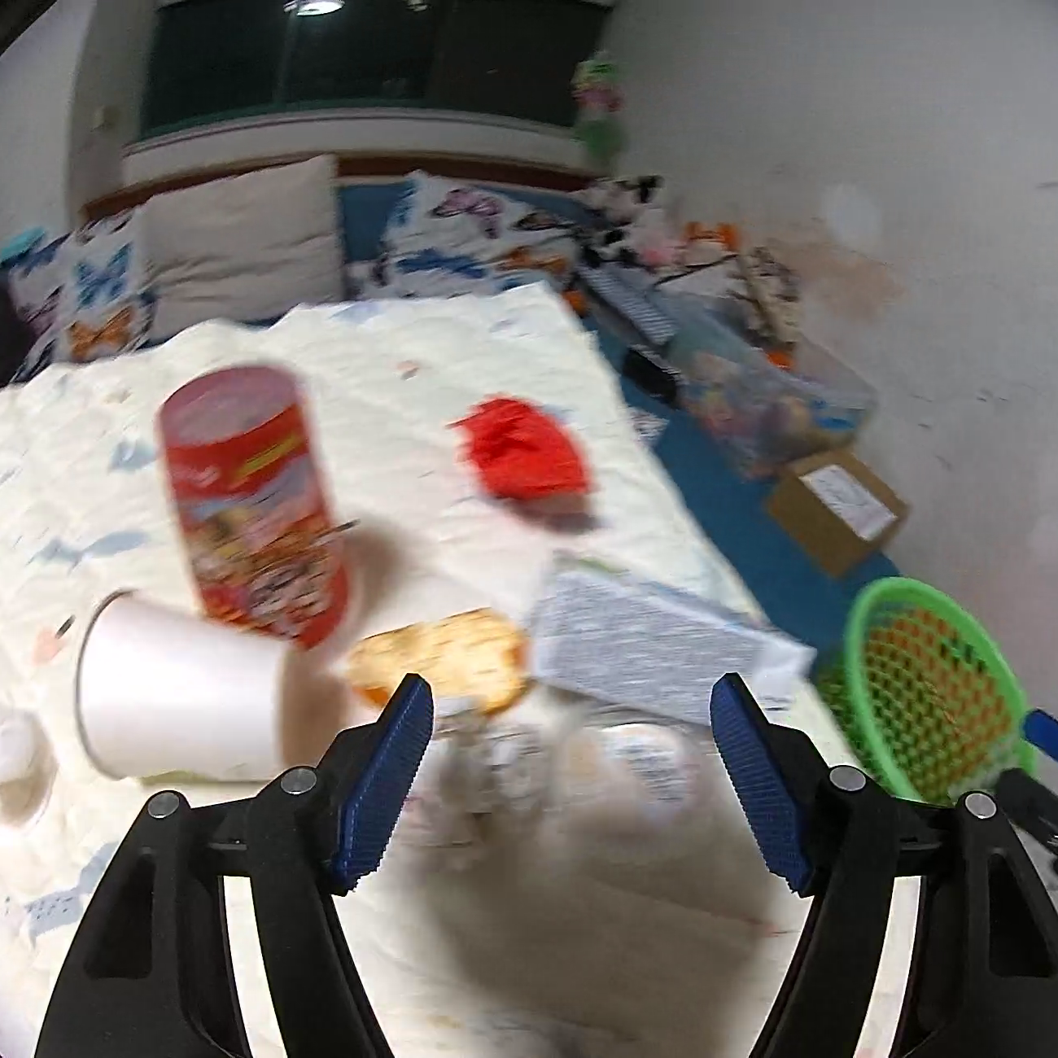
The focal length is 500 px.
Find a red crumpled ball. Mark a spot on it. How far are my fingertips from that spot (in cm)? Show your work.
Where the fingertips would meet: at (567, 684), depth ≈ 13.1 cm
Red crumpled ball: at (526, 452), depth ≈ 27.4 cm
Ahead = object depth − fingertip depth = 27.4 − 13.1 = 14.3 cm
Right of the fingertips ≈ -2.3 cm
Down from the fingertips ≈ -9.1 cm
Distance = √(ahead² + right² + down²) = √(14.3² + (-2.3)² + (-9.1)²) = 17.1 cm
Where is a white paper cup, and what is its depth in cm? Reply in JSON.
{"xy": [172, 701], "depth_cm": 12.1}
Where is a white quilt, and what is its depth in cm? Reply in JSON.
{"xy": [424, 391], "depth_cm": 36.8}
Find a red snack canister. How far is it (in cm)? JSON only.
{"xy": [253, 505], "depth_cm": 13.9}
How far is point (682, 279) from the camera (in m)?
1.150
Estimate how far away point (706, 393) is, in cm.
99.8
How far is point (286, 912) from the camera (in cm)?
4.3
